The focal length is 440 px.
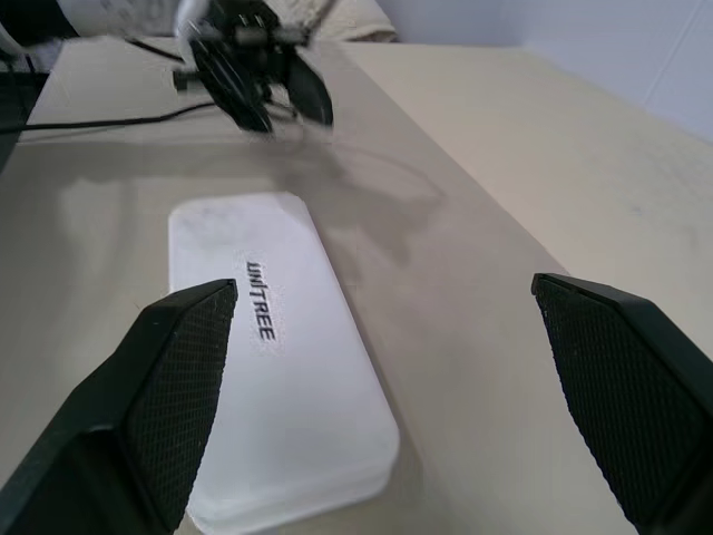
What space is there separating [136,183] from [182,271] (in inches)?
4.93

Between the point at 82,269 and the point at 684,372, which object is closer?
the point at 684,372

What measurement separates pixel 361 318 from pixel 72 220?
0.215 meters

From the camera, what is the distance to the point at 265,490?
0.181 metres

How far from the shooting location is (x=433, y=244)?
330 mm

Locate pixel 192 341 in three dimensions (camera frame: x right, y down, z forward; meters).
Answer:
(-0.027, 0.013, 0.075)

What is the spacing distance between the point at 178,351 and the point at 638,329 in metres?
0.073

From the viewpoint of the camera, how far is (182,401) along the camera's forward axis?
0.070 metres

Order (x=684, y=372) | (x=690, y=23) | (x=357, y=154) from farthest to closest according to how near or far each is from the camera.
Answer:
(x=690, y=23) > (x=357, y=154) > (x=684, y=372)

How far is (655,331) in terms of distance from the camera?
6.8 cm

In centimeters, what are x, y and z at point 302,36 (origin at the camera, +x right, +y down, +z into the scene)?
(-3.2, -15.6, 29.4)

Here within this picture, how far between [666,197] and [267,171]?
402mm

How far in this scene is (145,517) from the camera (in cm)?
6.4

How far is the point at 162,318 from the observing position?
72 millimetres

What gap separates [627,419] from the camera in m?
0.069

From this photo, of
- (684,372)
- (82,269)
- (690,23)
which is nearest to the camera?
(684,372)

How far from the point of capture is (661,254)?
36.5cm

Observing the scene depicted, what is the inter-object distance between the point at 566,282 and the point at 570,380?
0.019 m

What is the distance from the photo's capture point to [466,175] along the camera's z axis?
0.424 meters

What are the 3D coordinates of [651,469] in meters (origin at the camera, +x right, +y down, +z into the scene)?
(0.044, 0.030, 0.064)

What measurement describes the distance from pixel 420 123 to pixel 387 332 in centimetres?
33.7

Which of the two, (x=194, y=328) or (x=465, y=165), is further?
(x=465, y=165)

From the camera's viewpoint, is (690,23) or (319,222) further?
(690,23)
